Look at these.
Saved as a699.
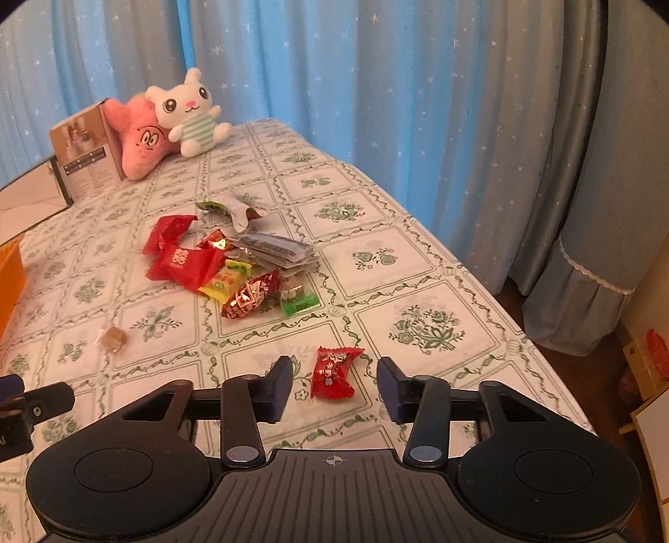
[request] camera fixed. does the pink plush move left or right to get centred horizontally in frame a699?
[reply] right
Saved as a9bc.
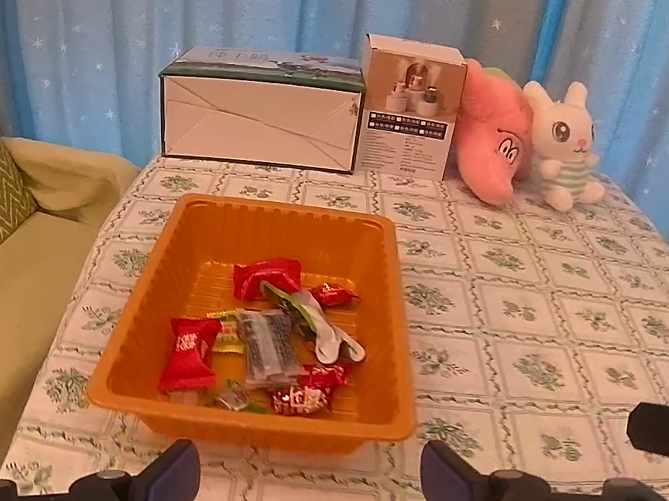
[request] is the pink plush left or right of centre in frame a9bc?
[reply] right
